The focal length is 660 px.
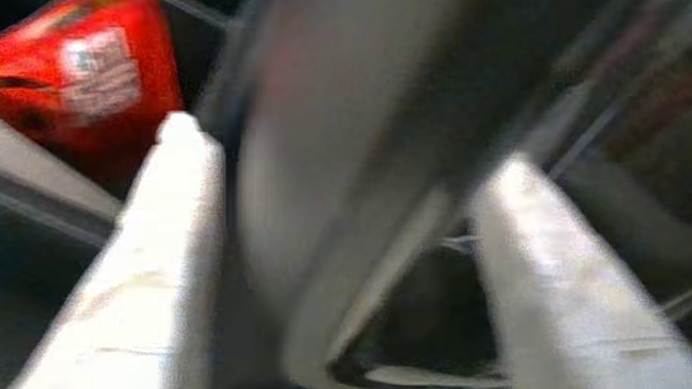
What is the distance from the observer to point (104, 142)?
215 millimetres

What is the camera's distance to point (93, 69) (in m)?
0.193

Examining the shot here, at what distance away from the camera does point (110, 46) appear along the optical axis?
19.3 centimetres

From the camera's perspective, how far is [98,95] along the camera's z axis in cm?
20.1

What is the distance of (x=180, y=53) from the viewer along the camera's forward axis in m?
0.218

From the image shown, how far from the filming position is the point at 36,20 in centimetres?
18.1

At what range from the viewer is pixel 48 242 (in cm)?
16.6

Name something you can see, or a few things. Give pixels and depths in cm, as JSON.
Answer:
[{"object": "red sachet", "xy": [73, 69], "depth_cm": 18.8}]
